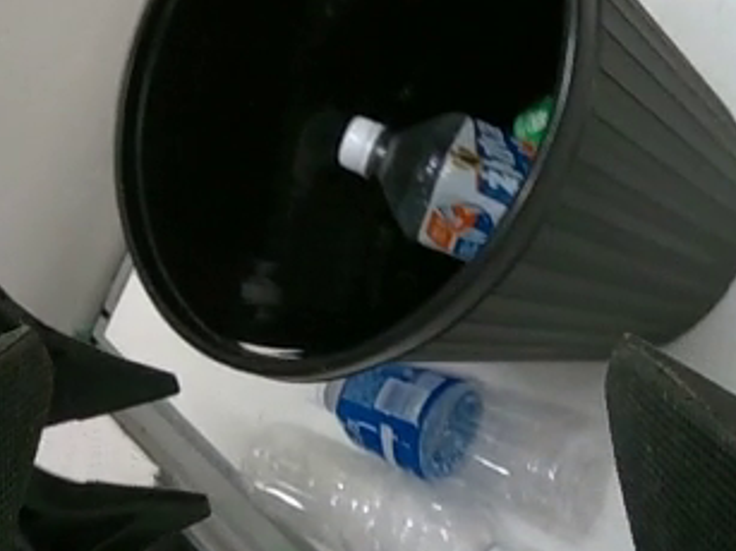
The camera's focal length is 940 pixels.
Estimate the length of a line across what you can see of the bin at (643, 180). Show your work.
Real span ≈ 25.5 cm
Edges: (122, 100), (684, 58)
Apparent span = √((684 - 122)² + (100 - 58)²) = 564 px
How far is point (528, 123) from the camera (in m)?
0.526
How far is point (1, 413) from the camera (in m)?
0.131
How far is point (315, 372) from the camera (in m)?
0.342
